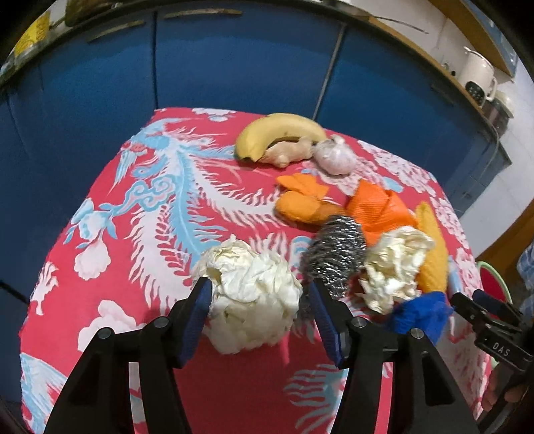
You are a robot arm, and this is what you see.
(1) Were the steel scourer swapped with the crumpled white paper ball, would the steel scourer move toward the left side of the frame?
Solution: yes
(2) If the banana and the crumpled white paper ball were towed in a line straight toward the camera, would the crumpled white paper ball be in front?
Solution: yes
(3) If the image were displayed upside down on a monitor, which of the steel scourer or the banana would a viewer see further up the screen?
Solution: the steel scourer
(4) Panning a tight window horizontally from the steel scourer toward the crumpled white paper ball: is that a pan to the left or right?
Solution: left
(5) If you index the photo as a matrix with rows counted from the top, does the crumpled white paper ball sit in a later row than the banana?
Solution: yes
